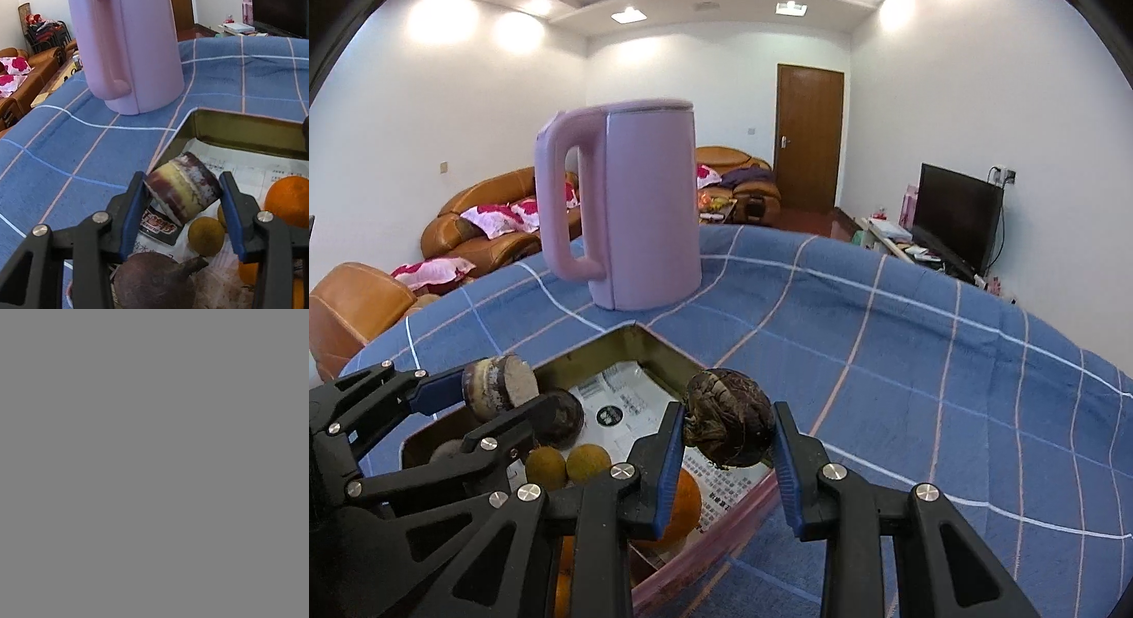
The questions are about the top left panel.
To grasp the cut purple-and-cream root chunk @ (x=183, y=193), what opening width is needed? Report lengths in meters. Best guess: 0.03 meters.
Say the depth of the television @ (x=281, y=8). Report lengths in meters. The depth is 1.42 meters.
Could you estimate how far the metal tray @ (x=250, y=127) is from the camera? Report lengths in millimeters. Looks like 195 millimeters.
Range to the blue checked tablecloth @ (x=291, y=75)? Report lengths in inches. I'd estimate 12 inches.
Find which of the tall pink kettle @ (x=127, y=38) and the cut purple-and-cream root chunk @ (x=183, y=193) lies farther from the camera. That would be the tall pink kettle.
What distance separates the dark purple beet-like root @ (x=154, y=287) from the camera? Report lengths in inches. The dark purple beet-like root @ (x=154, y=287) sits about 3 inches away.
